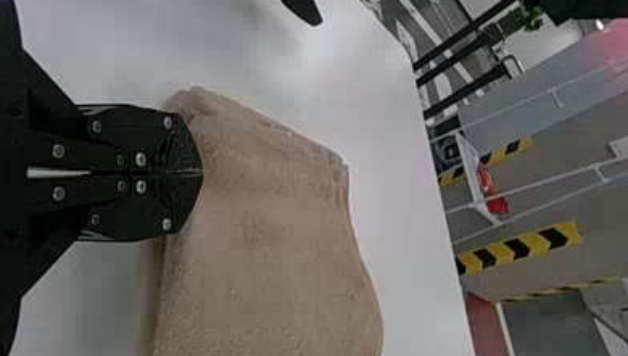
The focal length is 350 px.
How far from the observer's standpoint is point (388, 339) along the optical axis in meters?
0.346

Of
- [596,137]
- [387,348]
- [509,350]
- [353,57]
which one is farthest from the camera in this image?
[509,350]

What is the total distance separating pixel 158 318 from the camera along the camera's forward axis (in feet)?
0.668

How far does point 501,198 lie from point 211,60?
2011 mm

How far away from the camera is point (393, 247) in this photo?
0.423 m

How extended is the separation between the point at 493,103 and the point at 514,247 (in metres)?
1.078

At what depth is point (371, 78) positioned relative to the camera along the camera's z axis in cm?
59.9

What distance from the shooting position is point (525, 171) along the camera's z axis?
2.093 metres

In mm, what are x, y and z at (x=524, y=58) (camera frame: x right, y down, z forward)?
(5268, -2992, 8562)

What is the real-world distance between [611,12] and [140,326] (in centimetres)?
227.1

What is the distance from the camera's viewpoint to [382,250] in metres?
0.403

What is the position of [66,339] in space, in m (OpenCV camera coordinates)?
(-0.122, 0.080, 0.175)

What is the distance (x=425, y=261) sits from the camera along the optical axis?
0.462 meters

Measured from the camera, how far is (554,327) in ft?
11.879

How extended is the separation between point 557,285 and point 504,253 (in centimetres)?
63.8

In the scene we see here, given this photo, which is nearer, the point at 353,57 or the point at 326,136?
the point at 326,136

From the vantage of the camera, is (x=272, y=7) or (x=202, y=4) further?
(x=272, y=7)
